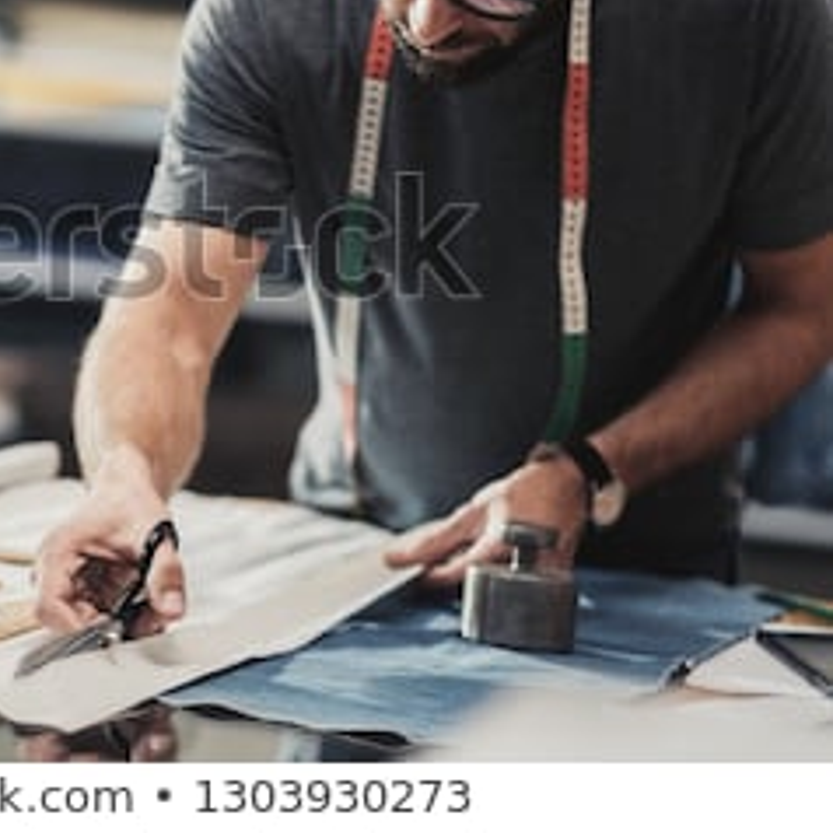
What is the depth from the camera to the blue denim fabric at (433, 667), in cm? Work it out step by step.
Edge pixels: (213, 709), (737, 586)
Actual size across the view ~ 34.9 cm
Size in the image = sqrt((737 - 213)**2 + (709 - 586)**2) = 538 px
Focal length ~ 3600 px
Distance = focal length * actual size / size in the image = 3600 * 34.9 / 538 = 233.5 cm
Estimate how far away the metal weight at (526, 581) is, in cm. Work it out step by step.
Edge pixels: (518, 522), (519, 651)
Actual size across the view ~ 8.5 cm
Size in the image = sqrt((519 - 518)**2 + (651 - 522)**2) = 129 px
Distance = focal length * actual size / size in the image = 3600 * 8.5 / 129 = 237.2 cm
